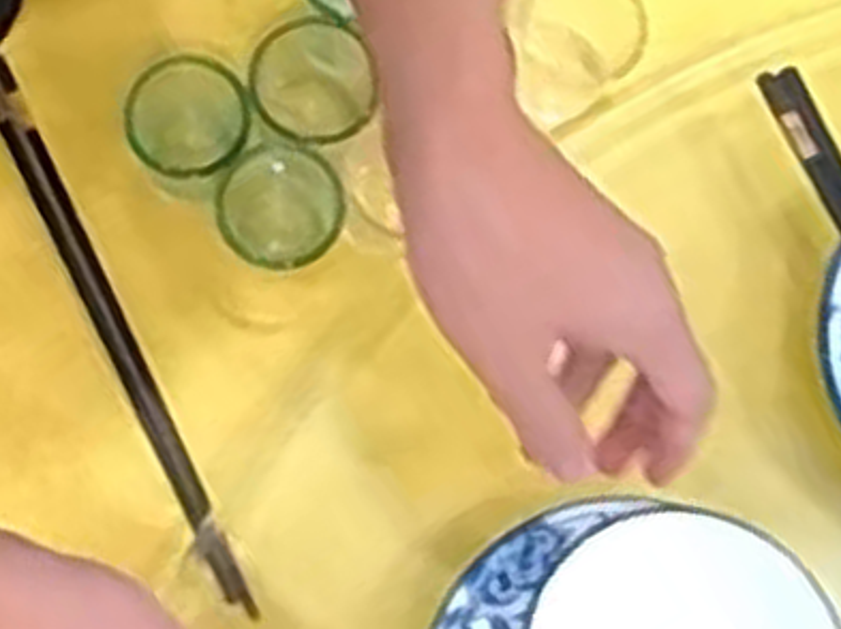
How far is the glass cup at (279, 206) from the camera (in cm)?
66.5
